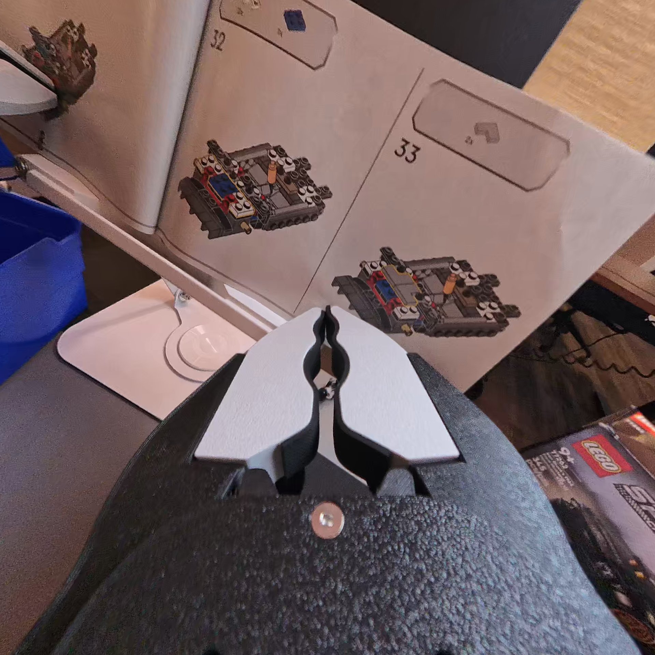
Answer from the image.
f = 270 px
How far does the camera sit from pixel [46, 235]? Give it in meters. 0.236 meters.
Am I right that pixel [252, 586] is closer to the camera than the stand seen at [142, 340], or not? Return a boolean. True
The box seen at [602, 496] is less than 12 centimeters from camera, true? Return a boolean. False
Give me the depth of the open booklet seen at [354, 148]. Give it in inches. 4.3 inches.
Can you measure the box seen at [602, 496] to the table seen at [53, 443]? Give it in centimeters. 45.4 centimeters.
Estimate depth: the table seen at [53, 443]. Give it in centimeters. 20.9 centimeters.
